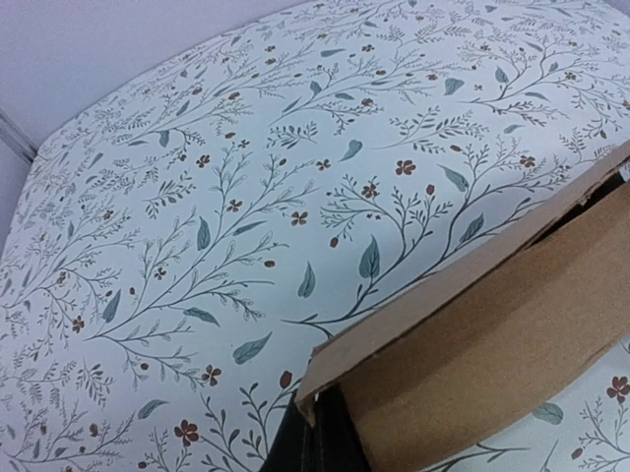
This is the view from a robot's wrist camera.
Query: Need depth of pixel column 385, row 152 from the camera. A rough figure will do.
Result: approximately 11 inches
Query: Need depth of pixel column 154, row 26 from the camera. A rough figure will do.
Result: approximately 18 inches
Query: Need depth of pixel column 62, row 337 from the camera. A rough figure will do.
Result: approximately 10 inches
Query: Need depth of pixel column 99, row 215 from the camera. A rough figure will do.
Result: approximately 13 inches
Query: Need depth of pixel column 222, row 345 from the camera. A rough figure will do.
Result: approximately 9 inches
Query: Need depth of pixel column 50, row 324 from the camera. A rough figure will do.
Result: approximately 11 inches
